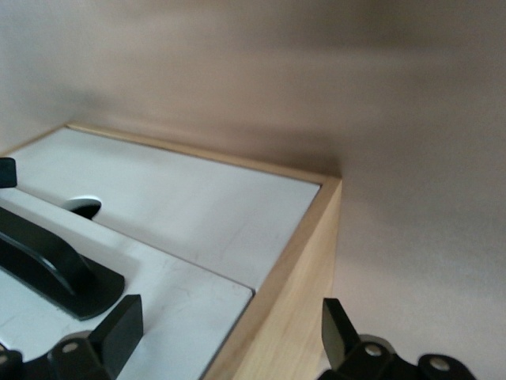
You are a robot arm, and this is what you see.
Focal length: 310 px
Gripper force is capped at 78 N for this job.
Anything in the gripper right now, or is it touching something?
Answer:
The gripper doesn't appear to be holding anything.
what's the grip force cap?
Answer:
78 N
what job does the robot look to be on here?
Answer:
Possibly opening or closing a sliding lid
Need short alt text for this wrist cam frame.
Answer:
A wooden box with white panels and a black handle sits on a plain, pale surface, with black gripper parts at the bottom of the frame.
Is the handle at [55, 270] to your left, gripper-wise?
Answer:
Yes.
